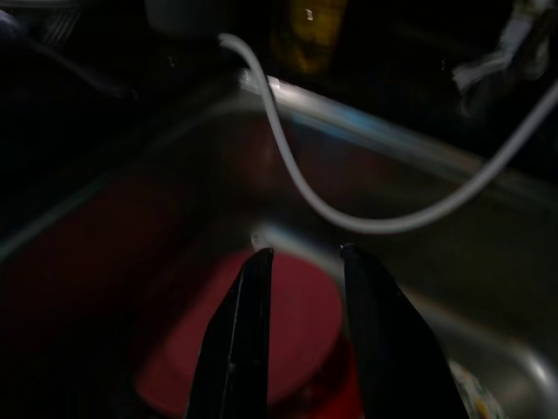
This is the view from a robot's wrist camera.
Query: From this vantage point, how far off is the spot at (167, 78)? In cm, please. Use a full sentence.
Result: The range from the camera to the spot at (167, 78) is 33.3cm.
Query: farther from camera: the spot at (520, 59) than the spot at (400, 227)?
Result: No.
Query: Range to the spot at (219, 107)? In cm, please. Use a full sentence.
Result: The range from the camera to the spot at (219, 107) is 36.9cm.
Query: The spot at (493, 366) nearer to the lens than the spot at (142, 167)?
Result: No.
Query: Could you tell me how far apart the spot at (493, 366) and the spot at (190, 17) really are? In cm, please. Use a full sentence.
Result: A straight line from the spot at (493, 366) to the spot at (190, 17) would be 52.1cm long.
